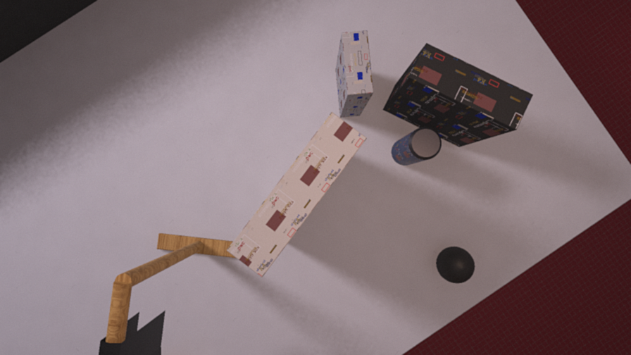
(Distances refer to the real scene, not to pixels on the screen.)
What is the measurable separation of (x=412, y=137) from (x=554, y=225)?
14.74 inches

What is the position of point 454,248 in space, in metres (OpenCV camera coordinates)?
(0.254, 0.131, 0.628)

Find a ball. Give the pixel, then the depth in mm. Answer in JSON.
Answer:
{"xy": [455, 265], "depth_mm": 608}

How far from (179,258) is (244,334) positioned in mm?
227

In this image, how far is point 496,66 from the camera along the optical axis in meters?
0.686

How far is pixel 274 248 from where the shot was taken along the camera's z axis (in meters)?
0.398

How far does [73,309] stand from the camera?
2.197ft

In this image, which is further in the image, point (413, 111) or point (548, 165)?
point (548, 165)

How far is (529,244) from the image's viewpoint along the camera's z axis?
0.673 meters

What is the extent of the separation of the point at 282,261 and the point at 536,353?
3.976 feet

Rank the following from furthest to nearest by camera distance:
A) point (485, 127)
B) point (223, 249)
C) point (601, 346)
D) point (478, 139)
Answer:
point (601, 346), point (223, 249), point (478, 139), point (485, 127)

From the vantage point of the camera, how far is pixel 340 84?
0.612 meters

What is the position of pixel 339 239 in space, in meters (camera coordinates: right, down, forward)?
(0.048, 0.121, 0.674)

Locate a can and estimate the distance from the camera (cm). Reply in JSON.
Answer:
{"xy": [417, 146], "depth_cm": 54.6}

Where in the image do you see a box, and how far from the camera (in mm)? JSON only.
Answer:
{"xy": [353, 73], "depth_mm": 521}

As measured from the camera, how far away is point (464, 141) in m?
0.636

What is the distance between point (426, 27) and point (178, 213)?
0.616 meters

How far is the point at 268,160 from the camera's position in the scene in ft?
2.230

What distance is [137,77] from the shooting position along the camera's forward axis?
0.686m

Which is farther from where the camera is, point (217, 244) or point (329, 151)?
point (217, 244)
